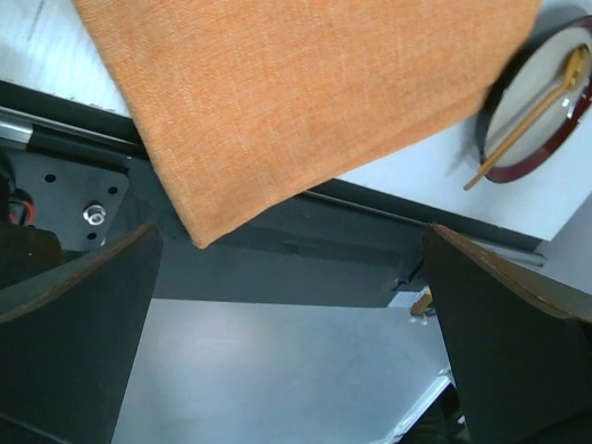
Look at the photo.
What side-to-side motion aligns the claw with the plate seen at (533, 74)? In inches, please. Estimate: 9.9in right.
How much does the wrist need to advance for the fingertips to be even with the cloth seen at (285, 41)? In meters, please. 0.186m forward.
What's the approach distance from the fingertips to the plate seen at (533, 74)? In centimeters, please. 29.8cm more.
